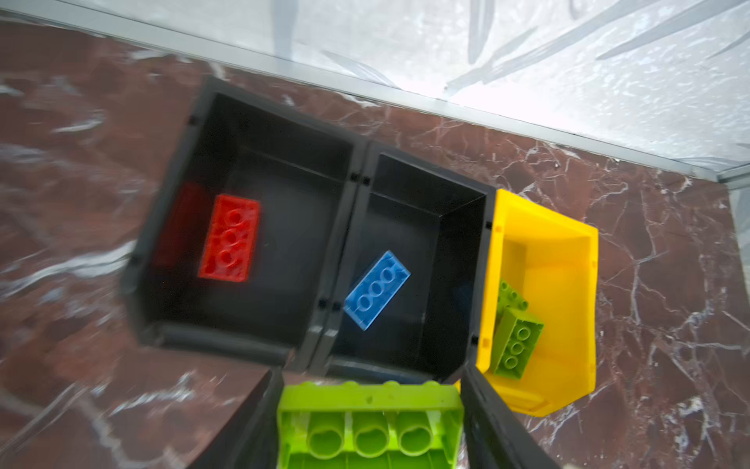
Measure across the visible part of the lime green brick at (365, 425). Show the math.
Real size ≈ 5.7 cm
Edge pixels: (278, 425), (462, 425)
Apparent size = 462 − 278 = 184 px
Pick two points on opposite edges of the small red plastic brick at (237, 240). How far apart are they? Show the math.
Real size ≈ 3.7 cm
Edge pixels: (208, 234), (254, 244)
Apparent size = √((254 − 208)² + (244 − 234)²) = 47 px
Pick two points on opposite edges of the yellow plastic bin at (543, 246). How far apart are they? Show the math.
Real size ≈ 18.7 cm
Edge pixels: (531, 415), (553, 211)
Apparent size = √((553 − 531)² + (415 − 211)²) = 205 px
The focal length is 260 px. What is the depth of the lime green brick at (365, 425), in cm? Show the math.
Distance from the camera = focal length × real size / apparent size = 260 × 5.7 / 184 = 8.1 cm
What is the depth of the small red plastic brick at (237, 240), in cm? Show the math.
Distance from the camera = focal length × real size / apparent size = 260 × 3.7 / 47 = 20.5 cm
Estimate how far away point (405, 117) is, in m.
0.31
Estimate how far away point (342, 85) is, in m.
0.31
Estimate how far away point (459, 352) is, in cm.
20.6
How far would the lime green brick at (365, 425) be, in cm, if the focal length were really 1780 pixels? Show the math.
Distance from the camera = focal length × real size / apparent size = 1780 × 5.7 / 184 = 55.1 cm
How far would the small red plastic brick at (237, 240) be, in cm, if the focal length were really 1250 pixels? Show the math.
Distance from the camera = focal length × real size / apparent size = 1250 × 3.7 / 47 = 98.4 cm
